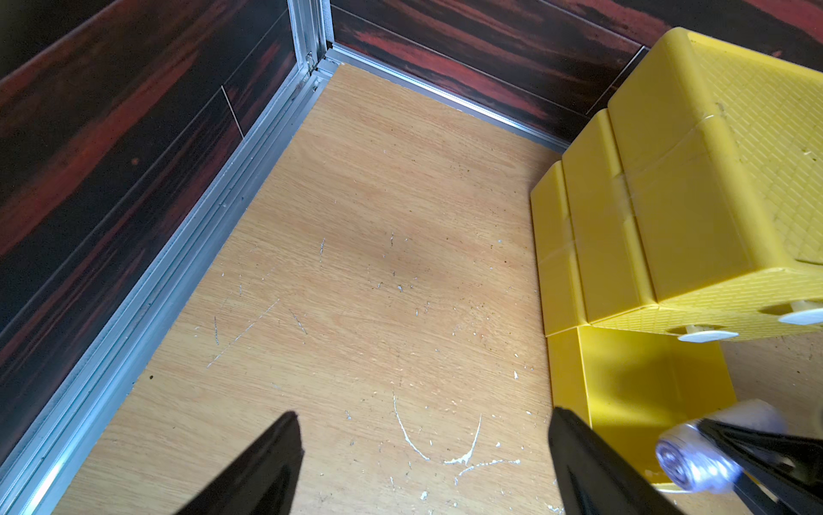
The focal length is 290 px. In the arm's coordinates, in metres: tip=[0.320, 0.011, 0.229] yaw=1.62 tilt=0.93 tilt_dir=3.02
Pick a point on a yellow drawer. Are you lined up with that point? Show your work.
Yellow drawer: at (716, 111)
Spot straight below the gripper: (372, 411)
Offset right in the image ≈ 0.211 m
Offset up in the image ≈ 0.181 m
Image right, in the arm's axes = (cos(yaw), sin(yaw)) = (cos(1.62), sin(1.62)) = (-0.049, 0.999)
Image up, in the arm's axes = (-sin(yaw), cos(yaw)) = (-0.999, -0.049)
Move = offset right * image right + offset up * image up = 0.211 * (-0.049, 0.999) + 0.181 * (-0.999, -0.049) = (-0.191, 0.202) m
Goal = tip + move = (0.320, 0.011) + (-0.191, 0.202) = (0.129, 0.213) m
Distance to move = sqrt((-0.191)^2 + 0.202^2) = 0.278 m
Lined up (within 0.02 m)? 0.278 >= 0.02, so no
